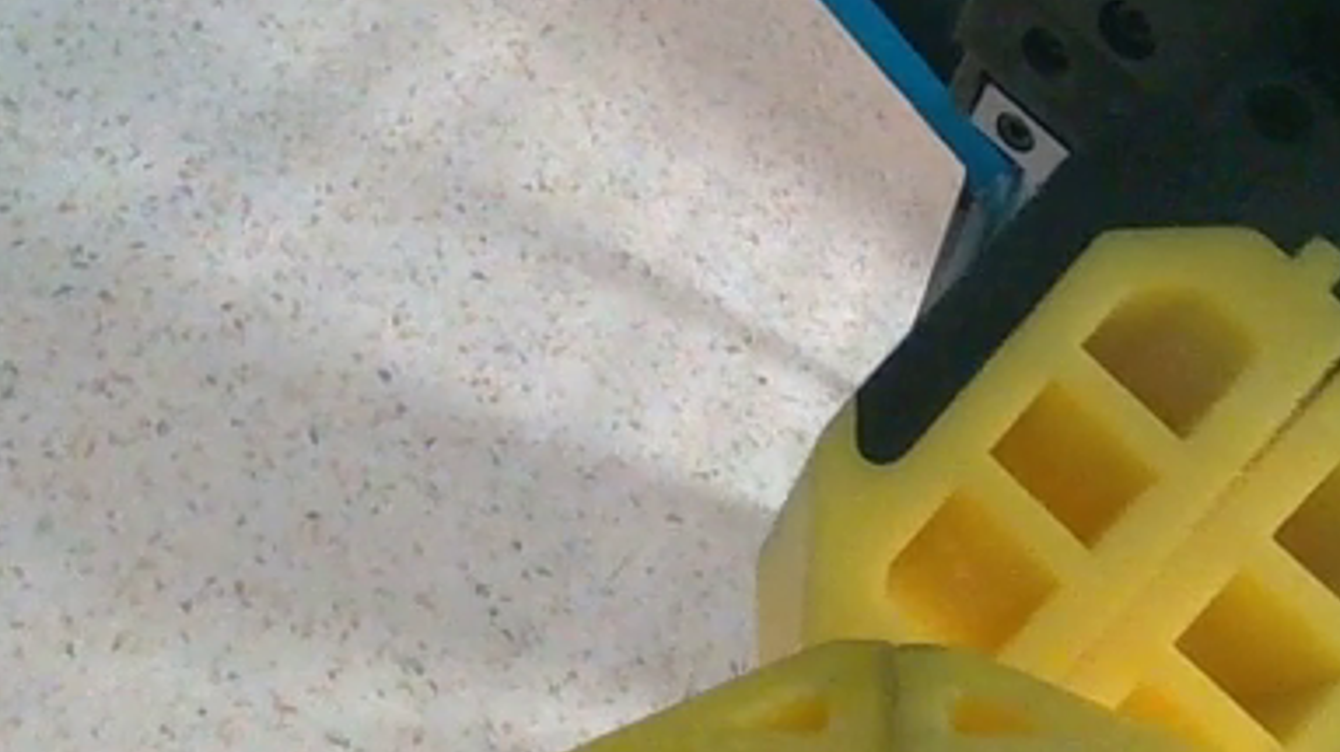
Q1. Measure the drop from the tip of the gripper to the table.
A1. 23.1 cm.

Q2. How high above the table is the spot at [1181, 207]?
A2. 25.7 cm.

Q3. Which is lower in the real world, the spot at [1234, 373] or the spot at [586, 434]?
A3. The spot at [586, 434].

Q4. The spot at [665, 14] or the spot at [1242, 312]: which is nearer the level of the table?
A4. The spot at [665, 14].

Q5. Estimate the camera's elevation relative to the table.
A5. 29.2 cm.

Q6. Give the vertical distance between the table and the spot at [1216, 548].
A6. 24.9 cm.

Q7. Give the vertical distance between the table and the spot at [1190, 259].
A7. 25.6 cm.

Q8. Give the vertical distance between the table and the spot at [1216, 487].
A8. 25.1 cm.

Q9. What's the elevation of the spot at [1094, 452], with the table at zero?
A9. 24.4 cm.

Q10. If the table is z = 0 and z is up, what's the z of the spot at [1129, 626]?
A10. 24.2 cm.

